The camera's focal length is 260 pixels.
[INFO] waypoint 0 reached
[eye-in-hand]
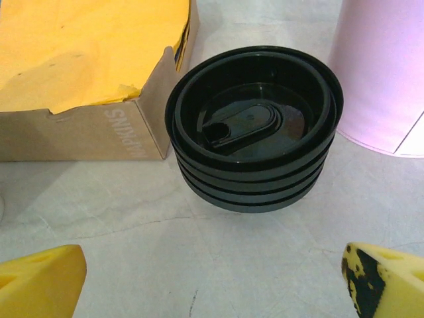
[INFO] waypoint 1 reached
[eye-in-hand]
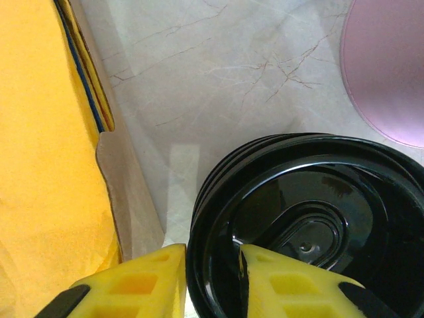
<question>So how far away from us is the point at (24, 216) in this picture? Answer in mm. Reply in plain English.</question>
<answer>Its depth is about 102 mm.</answer>
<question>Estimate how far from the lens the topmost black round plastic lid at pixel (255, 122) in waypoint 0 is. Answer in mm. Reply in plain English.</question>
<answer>148 mm.</answer>
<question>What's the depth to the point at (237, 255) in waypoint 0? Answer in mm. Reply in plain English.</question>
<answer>I'd estimate 148 mm.</answer>
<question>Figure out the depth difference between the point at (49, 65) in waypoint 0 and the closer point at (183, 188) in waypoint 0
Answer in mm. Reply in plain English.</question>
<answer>I'd say 49 mm.</answer>
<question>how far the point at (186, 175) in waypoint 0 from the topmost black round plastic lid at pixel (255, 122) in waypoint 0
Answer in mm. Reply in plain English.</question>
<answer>Best guess: 49 mm.</answer>
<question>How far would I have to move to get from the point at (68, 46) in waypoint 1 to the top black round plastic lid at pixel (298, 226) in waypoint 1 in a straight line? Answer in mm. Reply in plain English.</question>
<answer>I'd say 114 mm.</answer>
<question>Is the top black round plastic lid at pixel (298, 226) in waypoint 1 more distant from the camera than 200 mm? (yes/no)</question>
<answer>no</answer>
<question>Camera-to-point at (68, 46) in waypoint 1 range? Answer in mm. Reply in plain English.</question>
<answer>101 mm from the camera.</answer>
